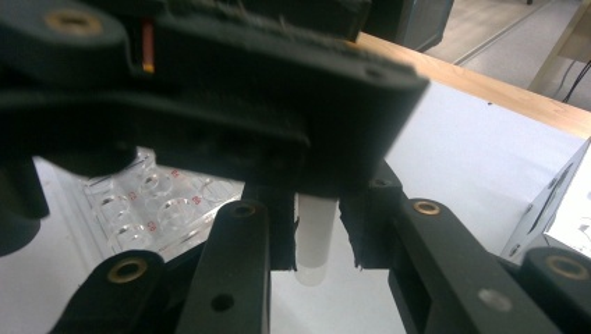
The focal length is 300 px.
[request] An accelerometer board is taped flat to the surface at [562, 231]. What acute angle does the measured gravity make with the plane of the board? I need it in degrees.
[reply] 87
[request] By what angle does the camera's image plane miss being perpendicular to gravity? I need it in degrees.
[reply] 44
